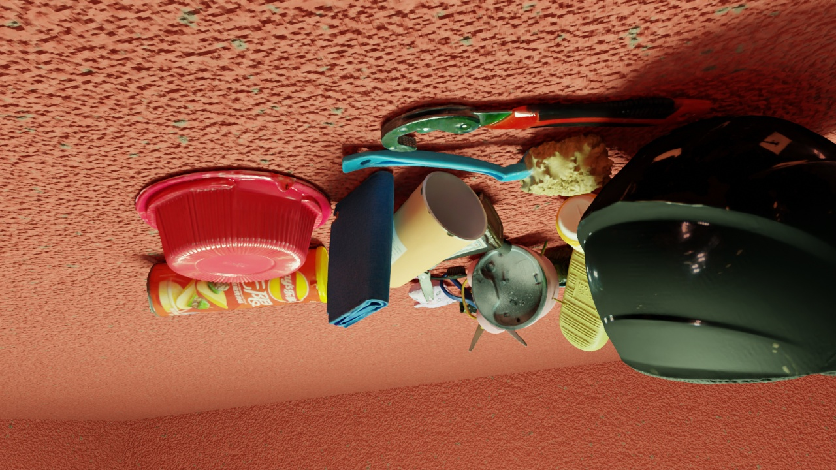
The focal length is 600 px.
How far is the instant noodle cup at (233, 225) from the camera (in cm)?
61.1
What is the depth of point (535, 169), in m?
0.521
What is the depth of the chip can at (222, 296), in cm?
75.2
